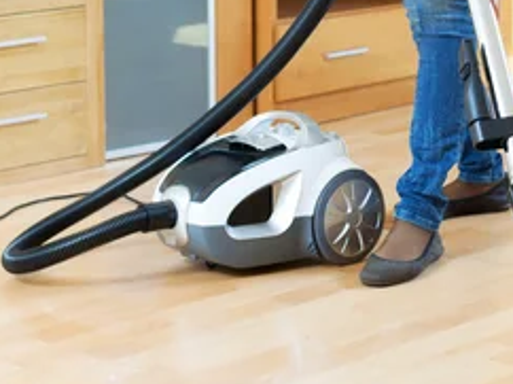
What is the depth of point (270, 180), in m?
2.908
